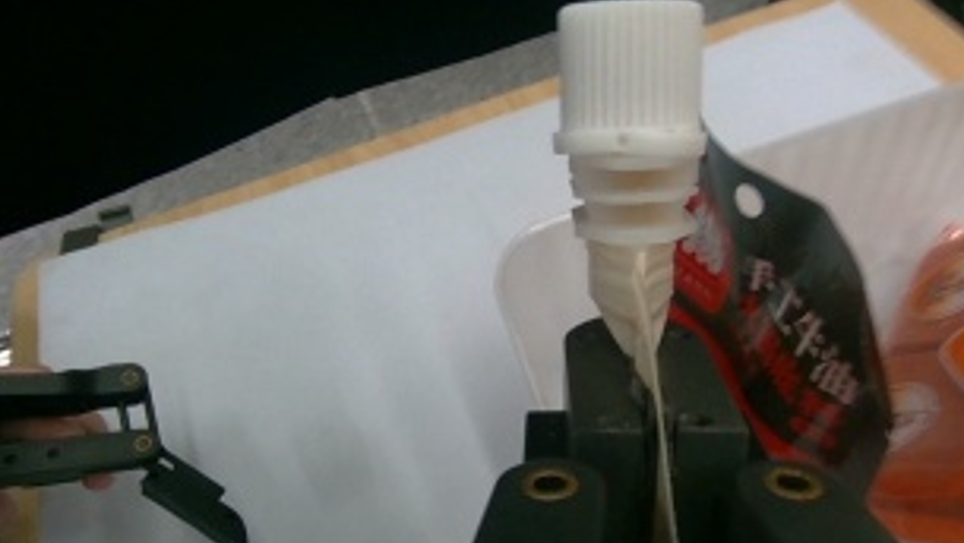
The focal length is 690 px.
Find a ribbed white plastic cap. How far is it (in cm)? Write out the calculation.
Position in the image: (630, 42)
Endpoints: (628, 1), (628, 153)
Span in pixels = 153 - 1 = 152 px
Actual span ≈ 1.8 cm
Depth = focal length · actual span / span in pixels = 690 · 1.8 / 152 = 8.2 cm
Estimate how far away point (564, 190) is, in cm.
36.7
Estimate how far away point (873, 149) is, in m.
0.265
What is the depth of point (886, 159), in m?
0.273
